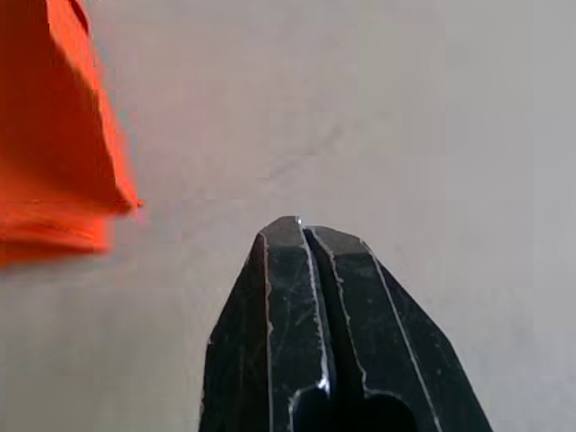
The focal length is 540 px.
Which of the point at (342, 270) and the point at (483, 297) is at the greater distance from the camera?
(A) the point at (483, 297)
(B) the point at (342, 270)
(A)
the depth at the point at (363, 262)?
(A) 7.7 centimetres
(B) 3.6 centimetres
(C) 1.6 centimetres
(A)
Please identify which of the point at (303, 248) and the point at (223, 168) is nearest the camera.
(A) the point at (303, 248)
(B) the point at (223, 168)
(A)
I'd like the distance from the camera to the point at (326, 22).
(A) 197.3 centimetres
(B) 19.3 centimetres
(C) 90.8 centimetres
(D) 41.8 centimetres
(B)
How far is the point at (391, 368) from where the picture was taken?
(A) 3.5 centimetres
(B) 6.2 centimetres
(B)
How far do you reckon the point at (391, 368) is from the point at (223, 168)?
(A) 10.7 centimetres
(B) 6.1 centimetres
(C) 3.5 centimetres
(A)
Give me the direct distance from the point at (303, 248) to the point at (326, 22).
(A) 4.9 centimetres
(B) 13.6 centimetres
(C) 22.7 centimetres
(D) 8.2 centimetres
(B)
I need the actual distance from the point at (483, 297) to the point at (363, 262), not the on-screen one.
(A) 4.1 centimetres
(B) 7.8 centimetres
(B)
